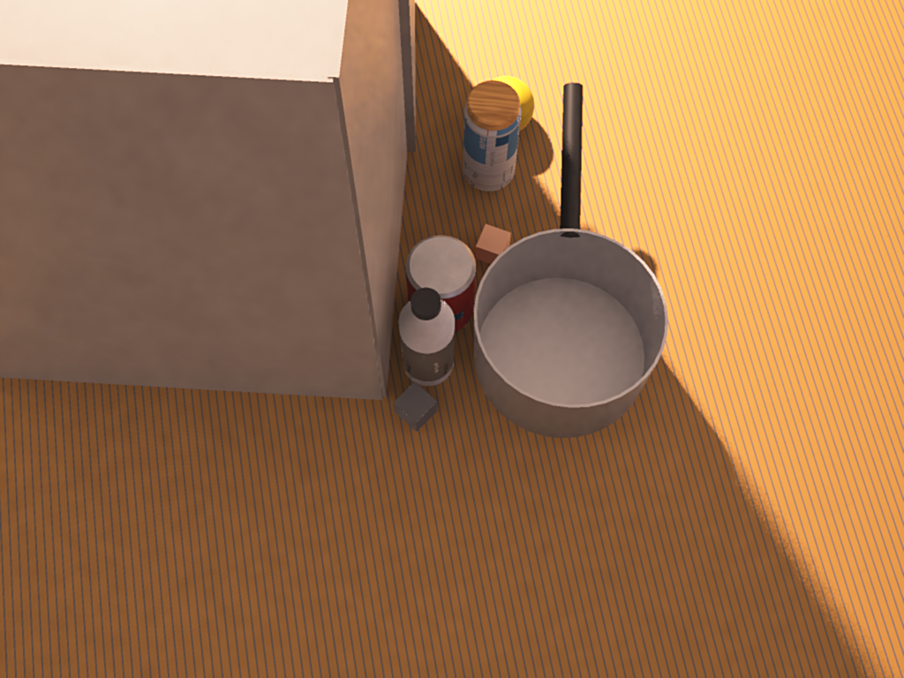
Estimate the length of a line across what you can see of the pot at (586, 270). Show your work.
True size ≈ 16.9 cm
Opposite edges: (517, 241), (665, 304)
Apparent size = √((665 − 517)² + (304 − 241)²) = 161 px
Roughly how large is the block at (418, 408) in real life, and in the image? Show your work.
True size ≈ 4.0 cm
Opposite edges: (402, 393), (429, 419)
Apparent size = √((429 − 402)² + (419 − 393)²) = 37 px
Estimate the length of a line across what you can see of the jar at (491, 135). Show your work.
True size ≈ 6.0 cm
Opposite edges: (463, 134), (517, 136)
Apparent size = √((517 − 463)² + (136 − 134)²) = 54 px
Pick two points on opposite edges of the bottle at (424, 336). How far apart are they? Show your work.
True size ≈ 5.5 cm
Opposite edges: (400, 336), (454, 336)
Apparent size = 454 − 400 = 54 px
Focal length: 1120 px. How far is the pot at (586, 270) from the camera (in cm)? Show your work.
Distance = focal length × true size ÷ apparent size = 1120 × 16.9 ÷ 161 = 117.6 cm
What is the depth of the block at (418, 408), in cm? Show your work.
Distance = focal length × true size ÷ apparent size = 1120 × 4.0 ÷ 37 = 121.1 cm
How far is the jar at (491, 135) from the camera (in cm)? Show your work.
Distance = focal length × true size ÷ apparent size = 1120 × 6.0 ÷ 54 = 124.4 cm
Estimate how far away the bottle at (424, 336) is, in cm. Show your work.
Distance = focal length × true size ÷ apparent size = 1120 × 5.5 ÷ 54 = 114.1 cm
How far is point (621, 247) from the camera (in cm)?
118.6
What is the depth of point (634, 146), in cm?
136.3
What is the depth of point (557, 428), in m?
1.19
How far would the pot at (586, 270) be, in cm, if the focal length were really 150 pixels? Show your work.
Distance = focal length × true size ÷ apparent size = 150 × 16.9 ÷ 161 = 15.7 cm
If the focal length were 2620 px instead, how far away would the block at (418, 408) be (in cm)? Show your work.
Distance = focal length × true size ÷ apparent size = 2620 × 4.0 ÷ 37 = 283.2 cm
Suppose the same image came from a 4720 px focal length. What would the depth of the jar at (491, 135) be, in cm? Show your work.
Distance = focal length × true size ÷ apparent size = 4720 × 6.0 ÷ 54 = 524.4 cm
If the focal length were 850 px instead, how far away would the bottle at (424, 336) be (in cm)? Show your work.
Distance = focal length × true size ÷ apparent size = 850 × 5.5 ÷ 54 = 86.6 cm
